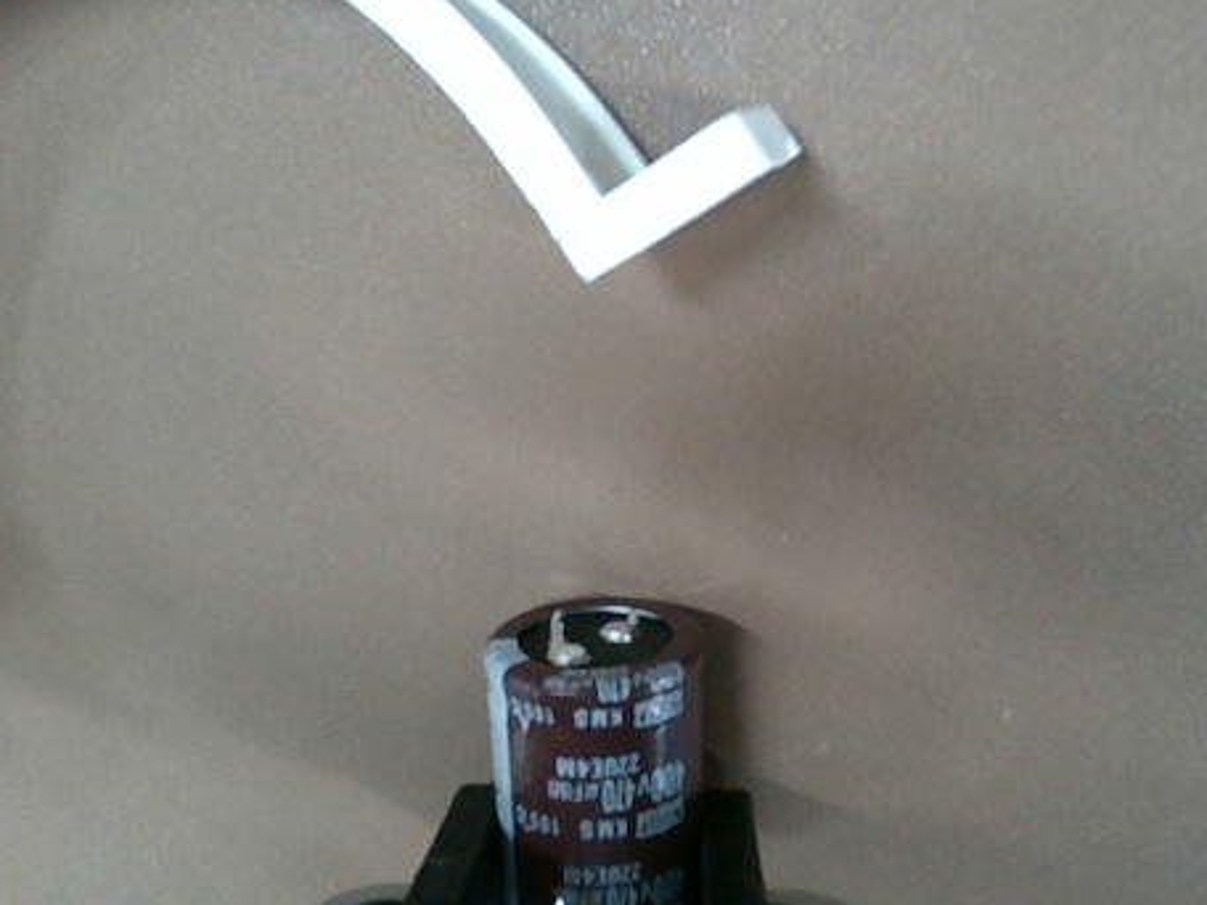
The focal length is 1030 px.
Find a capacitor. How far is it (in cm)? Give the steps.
Pixel: (594, 681)
Edges: (496, 789), (700, 789)
Size in the image = 700 - 496 = 204 px
Actual size ≈ 2.8 cm
Distance = focal length * actual size / size in the image = 1030 * 2.8 / 204 = 14.1 cm
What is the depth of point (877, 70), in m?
0.129
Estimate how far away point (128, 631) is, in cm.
17.4
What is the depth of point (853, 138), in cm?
13.2
